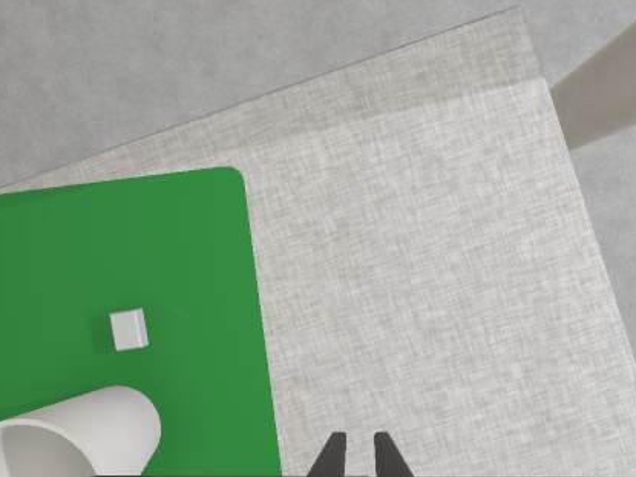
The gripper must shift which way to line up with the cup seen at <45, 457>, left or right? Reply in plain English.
Should be left.
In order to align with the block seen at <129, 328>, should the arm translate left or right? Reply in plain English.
My answer: left.
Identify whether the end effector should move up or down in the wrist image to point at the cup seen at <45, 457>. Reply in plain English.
Should be down.
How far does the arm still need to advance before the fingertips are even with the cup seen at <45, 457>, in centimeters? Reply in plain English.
The cup seen at <45, 457>: 18.3 cm.
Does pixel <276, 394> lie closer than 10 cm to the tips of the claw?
Nope
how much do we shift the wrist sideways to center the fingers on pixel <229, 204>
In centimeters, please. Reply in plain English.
From here, 8.9 cm to the left.
